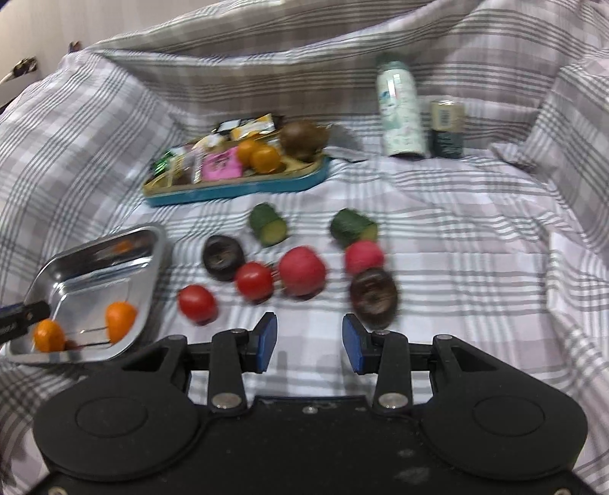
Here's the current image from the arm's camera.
**How wide does the cherry tomato at 254,277 measure (centimetres)? Tell me briefly.**
About 3.1 cm.

**Quick one: depth of the steel tray at 117,267 (centimetres)? Tell me briefly.**
29.8 cm from the camera.

**Depth-wise, which is further back, the cherry tomato at 254,277 or the can at 447,112? Answer in a sentence.**
The can lies farther out.

**What's the camera's distance to the orange at 121,313 (centimetres)? Tell me briefly.**
Estimated at 19.8 cm.

